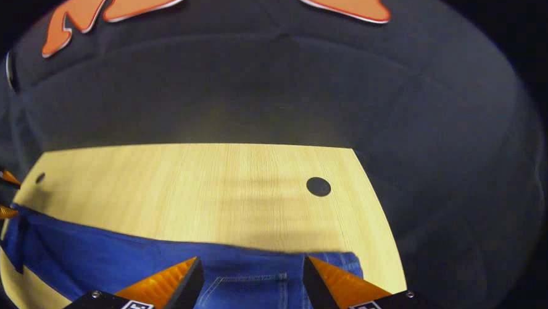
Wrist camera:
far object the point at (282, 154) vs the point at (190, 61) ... The point at (282, 154).
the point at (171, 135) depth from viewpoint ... 15.8 inches.
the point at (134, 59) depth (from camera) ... 9.7 inches.
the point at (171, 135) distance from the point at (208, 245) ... 11.3 inches.
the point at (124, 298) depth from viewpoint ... 1.9 inches.
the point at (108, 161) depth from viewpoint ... 13.7 inches.
